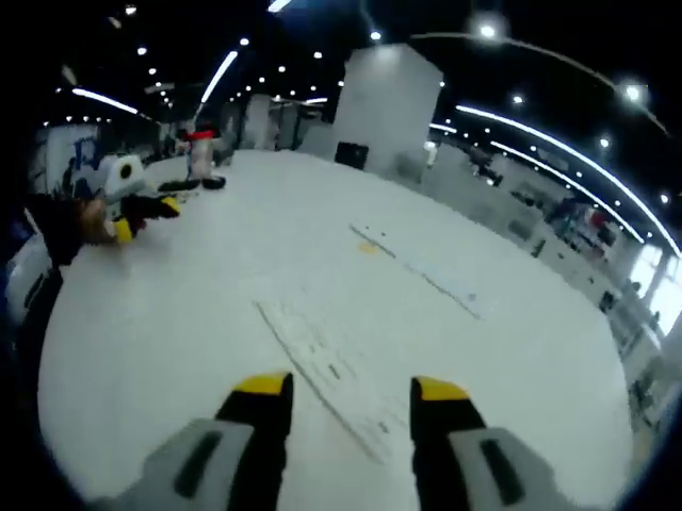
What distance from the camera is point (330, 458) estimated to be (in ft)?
0.348

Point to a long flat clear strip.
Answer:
(321,362)

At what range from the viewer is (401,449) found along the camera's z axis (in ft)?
0.388

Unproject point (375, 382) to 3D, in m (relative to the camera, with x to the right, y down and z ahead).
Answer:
(0.023, 0.093, 0.172)

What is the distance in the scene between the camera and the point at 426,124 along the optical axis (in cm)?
275.0

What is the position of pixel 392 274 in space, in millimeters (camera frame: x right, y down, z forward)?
(65, 3, 321)

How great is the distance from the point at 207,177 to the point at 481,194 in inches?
41.37

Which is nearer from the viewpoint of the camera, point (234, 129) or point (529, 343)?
point (529, 343)

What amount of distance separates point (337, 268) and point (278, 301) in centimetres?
10.3

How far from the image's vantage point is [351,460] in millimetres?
107

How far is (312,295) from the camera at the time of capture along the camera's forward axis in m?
0.253

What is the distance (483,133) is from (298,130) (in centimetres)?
447.3

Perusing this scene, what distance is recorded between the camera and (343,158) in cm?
253.1

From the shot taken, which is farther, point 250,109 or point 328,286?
point 250,109

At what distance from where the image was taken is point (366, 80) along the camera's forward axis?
2.281 meters

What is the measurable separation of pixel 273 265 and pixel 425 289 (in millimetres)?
213

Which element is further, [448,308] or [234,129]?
[234,129]

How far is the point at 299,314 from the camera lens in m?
0.223
